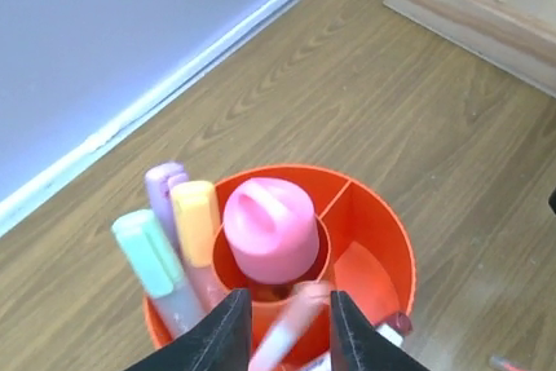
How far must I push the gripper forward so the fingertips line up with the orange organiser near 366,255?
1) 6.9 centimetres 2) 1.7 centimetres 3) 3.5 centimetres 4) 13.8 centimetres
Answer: 4
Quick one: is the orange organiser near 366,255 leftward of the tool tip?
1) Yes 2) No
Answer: 2
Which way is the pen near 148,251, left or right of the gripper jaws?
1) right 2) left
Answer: 2
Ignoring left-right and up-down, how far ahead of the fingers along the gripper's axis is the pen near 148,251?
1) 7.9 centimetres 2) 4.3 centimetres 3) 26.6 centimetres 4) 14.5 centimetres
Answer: 1
